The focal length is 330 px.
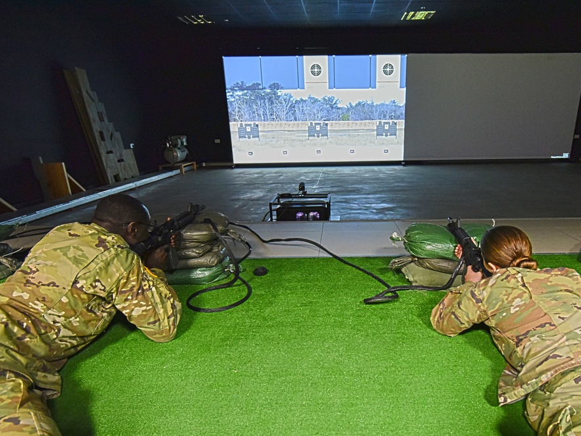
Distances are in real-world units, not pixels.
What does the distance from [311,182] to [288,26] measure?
15.6 ft

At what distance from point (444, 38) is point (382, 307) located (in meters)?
10.0

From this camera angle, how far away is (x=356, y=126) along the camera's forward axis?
992 cm

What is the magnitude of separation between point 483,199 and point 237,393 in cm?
512

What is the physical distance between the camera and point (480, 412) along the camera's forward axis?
1222 millimetres

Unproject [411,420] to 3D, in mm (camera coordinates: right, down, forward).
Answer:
(445, 744, 1207)

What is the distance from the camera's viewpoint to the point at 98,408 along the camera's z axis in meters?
1.34

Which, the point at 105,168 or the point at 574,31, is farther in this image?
the point at 574,31

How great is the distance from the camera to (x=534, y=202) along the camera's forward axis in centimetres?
489

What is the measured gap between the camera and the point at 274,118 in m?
9.99

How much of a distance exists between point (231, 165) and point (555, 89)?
31.8 feet

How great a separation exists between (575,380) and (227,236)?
250 centimetres

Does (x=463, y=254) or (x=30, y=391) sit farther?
(x=463, y=254)

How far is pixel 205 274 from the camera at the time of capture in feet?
7.47

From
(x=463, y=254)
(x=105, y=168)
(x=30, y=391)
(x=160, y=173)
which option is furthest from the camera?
(x=160, y=173)

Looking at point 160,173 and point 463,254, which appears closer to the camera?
point 463,254

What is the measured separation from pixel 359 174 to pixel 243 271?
253 inches

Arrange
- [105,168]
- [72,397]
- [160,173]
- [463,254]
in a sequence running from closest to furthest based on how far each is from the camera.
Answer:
[72,397] < [463,254] < [105,168] < [160,173]

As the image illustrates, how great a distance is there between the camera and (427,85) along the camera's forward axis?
9556mm

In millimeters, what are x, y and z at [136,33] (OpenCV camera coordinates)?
(-4341, -5199, 9405)

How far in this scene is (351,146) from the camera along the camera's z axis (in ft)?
32.8

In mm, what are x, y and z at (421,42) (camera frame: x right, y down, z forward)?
(3738, -4997, 9318)

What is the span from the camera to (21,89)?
18.7 ft
